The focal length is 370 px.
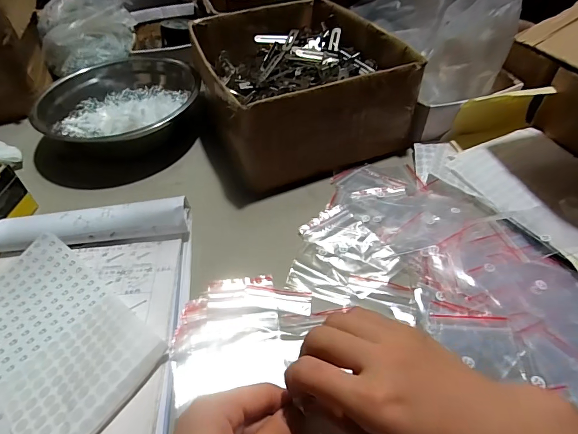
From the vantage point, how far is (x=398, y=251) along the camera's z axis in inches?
16.26

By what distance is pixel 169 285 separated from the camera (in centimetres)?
37.5

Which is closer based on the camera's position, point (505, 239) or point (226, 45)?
point (505, 239)

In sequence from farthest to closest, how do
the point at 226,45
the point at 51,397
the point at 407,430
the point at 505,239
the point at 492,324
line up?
1. the point at 226,45
2. the point at 505,239
3. the point at 492,324
4. the point at 51,397
5. the point at 407,430

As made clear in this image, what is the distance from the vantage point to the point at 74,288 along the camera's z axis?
372 mm

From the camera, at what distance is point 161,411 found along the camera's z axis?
296 mm

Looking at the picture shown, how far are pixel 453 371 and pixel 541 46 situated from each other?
0.364m

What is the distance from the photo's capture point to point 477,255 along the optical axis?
399mm

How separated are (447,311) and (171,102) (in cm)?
47.0

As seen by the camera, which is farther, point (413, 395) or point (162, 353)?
point (162, 353)

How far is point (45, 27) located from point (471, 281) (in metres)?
0.804

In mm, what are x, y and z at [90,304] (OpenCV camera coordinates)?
(-202, 89, 358)

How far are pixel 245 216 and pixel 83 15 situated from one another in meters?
0.557

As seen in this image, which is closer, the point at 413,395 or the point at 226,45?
the point at 413,395

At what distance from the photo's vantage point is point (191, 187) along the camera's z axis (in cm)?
49.1

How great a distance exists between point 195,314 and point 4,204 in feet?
0.901

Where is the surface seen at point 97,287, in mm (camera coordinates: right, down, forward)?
(-201, 74, 372)

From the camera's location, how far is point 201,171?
0.515 metres

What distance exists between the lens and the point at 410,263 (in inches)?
15.82

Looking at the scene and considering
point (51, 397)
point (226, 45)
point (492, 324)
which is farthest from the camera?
point (226, 45)

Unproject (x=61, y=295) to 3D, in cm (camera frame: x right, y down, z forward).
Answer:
(-23.8, 8.2, 36.6)

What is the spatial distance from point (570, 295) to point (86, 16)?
856 mm

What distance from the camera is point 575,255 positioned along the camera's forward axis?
394mm
